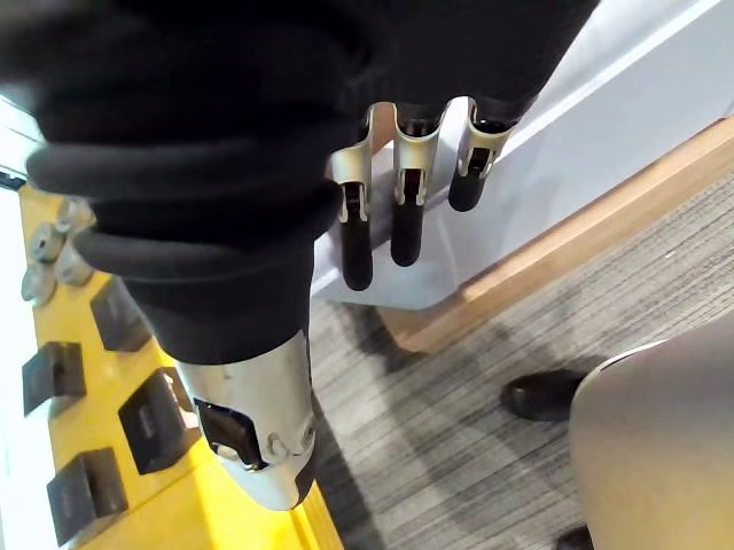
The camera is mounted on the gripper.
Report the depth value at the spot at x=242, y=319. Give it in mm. 97 mm.
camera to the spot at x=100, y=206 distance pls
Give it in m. It's roughly 0.075 m from the lens.
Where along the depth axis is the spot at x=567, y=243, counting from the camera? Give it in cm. Around 41.9 cm.
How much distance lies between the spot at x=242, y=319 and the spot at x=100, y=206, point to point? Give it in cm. Close to 4.2 cm.
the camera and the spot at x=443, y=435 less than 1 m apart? Yep
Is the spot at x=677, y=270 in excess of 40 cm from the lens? Yep
